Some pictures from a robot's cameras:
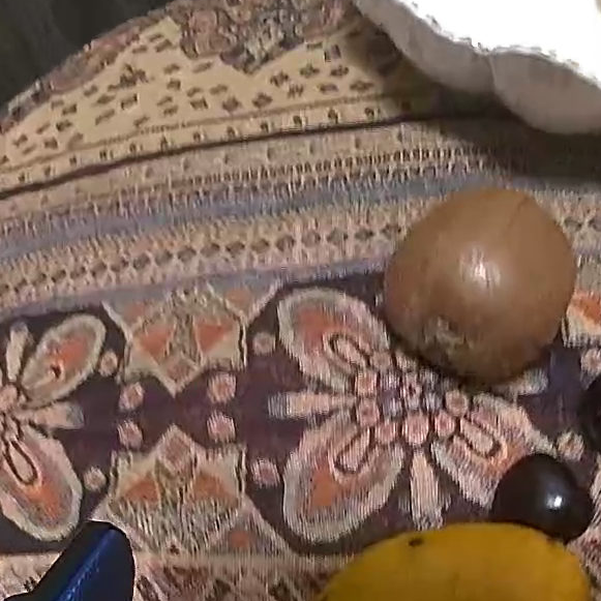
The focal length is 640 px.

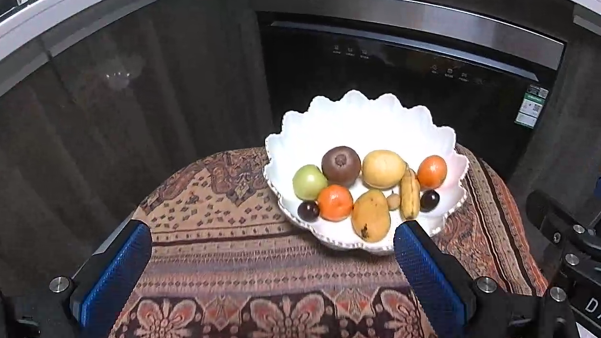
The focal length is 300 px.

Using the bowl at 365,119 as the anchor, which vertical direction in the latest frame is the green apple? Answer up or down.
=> down
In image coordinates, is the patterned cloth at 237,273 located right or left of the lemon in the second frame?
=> left
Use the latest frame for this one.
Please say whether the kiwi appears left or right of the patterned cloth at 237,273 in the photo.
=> right
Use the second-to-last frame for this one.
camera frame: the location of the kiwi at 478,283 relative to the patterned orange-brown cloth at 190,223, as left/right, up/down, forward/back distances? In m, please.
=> right 0.106m / down 0.033m / back 0.074m
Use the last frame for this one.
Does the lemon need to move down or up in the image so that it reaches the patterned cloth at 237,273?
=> down
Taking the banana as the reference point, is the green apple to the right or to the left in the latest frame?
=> left
